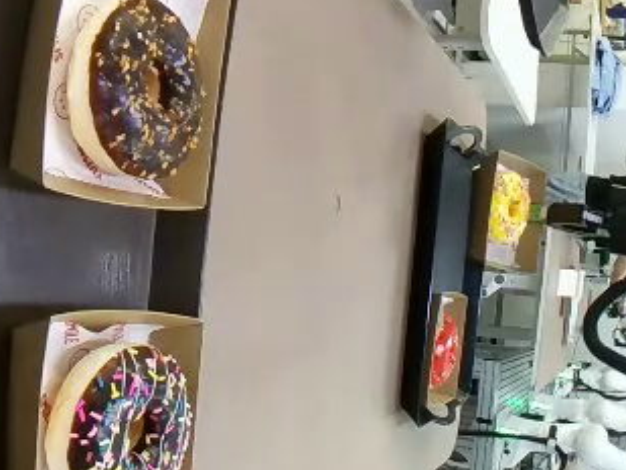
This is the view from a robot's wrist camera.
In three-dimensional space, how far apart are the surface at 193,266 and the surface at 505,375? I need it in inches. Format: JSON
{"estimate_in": 101.7}
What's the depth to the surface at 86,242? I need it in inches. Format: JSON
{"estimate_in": 14.8}
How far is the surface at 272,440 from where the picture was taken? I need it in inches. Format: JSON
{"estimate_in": 22.6}
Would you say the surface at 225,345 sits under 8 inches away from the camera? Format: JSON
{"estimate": false}
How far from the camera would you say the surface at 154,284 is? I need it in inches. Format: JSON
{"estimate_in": 16.8}
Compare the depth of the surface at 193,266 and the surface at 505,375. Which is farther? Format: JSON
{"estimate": "surface at 505,375"}
